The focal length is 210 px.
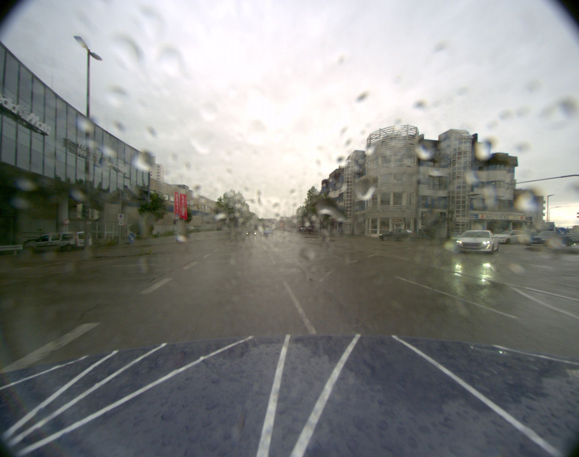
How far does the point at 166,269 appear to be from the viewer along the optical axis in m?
8.30

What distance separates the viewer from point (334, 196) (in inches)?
2237

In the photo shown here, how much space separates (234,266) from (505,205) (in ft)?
161

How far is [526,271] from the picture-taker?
7.99 m

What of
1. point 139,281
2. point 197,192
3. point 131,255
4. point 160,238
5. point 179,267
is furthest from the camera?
point 197,192

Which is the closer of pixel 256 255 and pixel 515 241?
pixel 256 255

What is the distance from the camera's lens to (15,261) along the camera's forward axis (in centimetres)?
1165

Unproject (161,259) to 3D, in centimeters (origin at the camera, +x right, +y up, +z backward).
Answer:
(-698, -167, -1117)

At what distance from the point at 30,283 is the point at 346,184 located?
47.2 meters

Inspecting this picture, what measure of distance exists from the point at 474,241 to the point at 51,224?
4211cm

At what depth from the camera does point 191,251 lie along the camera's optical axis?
14.3 metres

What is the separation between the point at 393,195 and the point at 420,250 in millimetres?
19233

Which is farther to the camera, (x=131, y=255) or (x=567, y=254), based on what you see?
(x=567, y=254)

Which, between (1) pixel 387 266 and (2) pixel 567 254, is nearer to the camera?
(1) pixel 387 266

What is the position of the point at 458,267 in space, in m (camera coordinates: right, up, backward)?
(7.35, -1.71, -9.02)

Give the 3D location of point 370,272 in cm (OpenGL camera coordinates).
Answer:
(305, -167, -784)

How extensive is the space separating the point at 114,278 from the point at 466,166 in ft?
155

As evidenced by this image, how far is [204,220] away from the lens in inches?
2627

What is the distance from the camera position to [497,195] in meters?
35.1

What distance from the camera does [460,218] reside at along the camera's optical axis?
109ft

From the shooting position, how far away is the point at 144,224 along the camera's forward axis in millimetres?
30851

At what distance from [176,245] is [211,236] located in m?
11.5

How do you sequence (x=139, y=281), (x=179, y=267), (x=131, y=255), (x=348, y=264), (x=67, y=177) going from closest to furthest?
(x=139, y=281)
(x=179, y=267)
(x=348, y=264)
(x=131, y=255)
(x=67, y=177)
